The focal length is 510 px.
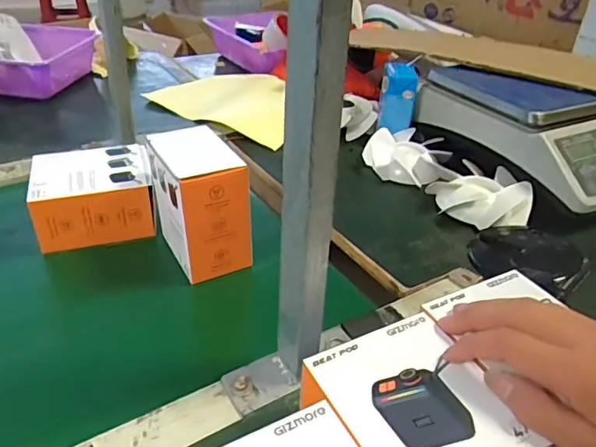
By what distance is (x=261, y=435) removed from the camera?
27.7 centimetres

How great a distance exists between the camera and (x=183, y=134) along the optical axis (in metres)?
0.484

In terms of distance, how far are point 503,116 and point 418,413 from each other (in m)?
0.439

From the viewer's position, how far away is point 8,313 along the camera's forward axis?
0.464m

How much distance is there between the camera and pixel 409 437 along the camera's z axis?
279 mm

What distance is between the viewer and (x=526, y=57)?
114.6cm

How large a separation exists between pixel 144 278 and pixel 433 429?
327 mm

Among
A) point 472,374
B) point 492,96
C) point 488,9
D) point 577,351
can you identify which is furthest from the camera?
point 488,9

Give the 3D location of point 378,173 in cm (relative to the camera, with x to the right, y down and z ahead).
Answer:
(10.4, -6.4, 66.0)

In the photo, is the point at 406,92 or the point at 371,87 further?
the point at 371,87

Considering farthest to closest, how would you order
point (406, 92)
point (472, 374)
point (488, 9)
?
point (488, 9)
point (406, 92)
point (472, 374)

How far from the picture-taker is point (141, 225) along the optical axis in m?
0.527

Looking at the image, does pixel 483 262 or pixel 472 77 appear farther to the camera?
pixel 472 77

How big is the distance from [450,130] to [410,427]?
0.500m

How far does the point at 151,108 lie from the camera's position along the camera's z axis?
2.688 ft

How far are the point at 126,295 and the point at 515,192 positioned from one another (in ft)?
1.407

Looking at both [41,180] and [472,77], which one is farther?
[472,77]

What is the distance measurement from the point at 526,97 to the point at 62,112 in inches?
26.82

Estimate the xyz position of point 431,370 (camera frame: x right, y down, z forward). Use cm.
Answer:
(8.2, 9.1, 31.6)

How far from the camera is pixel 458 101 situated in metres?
0.671

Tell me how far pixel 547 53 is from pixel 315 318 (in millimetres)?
992

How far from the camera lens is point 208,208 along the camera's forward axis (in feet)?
1.452

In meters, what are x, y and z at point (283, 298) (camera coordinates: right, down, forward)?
(-0.010, 0.053, 0.359)
